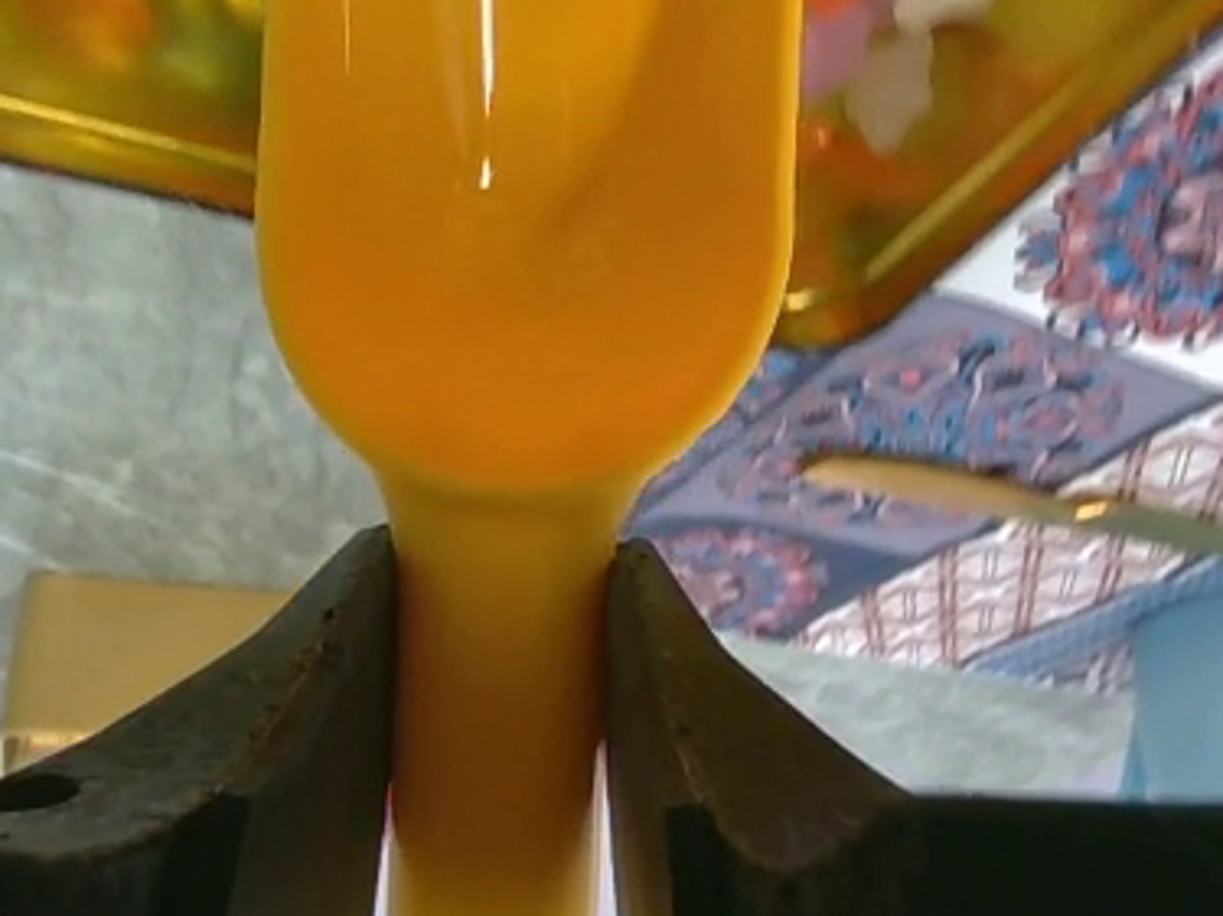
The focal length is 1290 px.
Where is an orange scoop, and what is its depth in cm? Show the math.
Location: (536, 53)
Endpoints: (275, 332), (757, 353)
Apparent size = √((757 − 275)² + (353 − 332)²) = 482 px
Actual size ≈ 5.0 cm
Distance from the camera = focal length × actual size / apparent size = 1290 × 5.0 / 482 = 13.4 cm
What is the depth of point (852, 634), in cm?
50.5
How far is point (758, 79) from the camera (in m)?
0.13
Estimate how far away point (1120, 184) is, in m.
0.27
